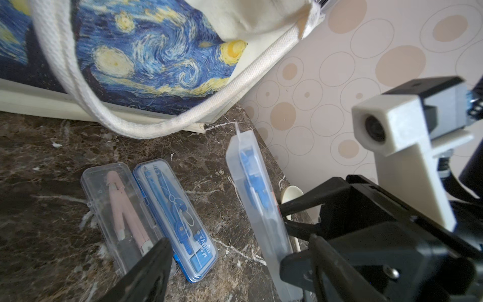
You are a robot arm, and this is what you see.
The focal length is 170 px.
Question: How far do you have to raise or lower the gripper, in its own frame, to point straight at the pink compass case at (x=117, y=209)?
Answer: down 48 mm

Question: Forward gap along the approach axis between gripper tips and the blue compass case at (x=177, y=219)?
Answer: about 96 mm

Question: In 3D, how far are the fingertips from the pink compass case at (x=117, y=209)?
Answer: about 159 mm

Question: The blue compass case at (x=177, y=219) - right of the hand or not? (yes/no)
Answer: no

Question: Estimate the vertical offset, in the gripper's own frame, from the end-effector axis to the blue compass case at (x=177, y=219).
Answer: down 87 mm

